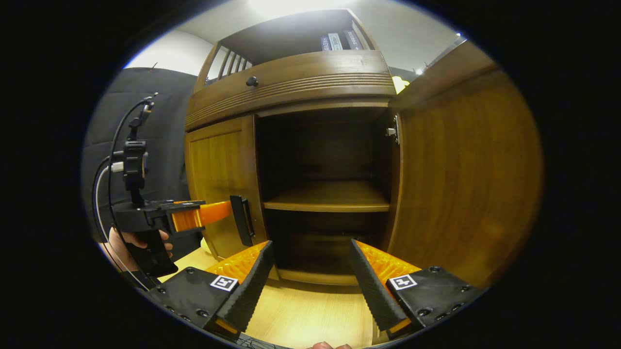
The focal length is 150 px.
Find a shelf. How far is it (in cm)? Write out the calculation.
Position in the image: (330, 196)
Edges: (272, 199), (380, 196)
Size in pixels = sqrt((380 - 272)^2 + (199 - 196)^2) = 108 px
Real size ≈ 24.4 cm
Depth = focal length * real size / size in pixels = 150 * 24.4 / 108 = 33.9 cm
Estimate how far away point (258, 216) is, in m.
0.297
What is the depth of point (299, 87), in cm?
23.1
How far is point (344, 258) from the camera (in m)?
0.440
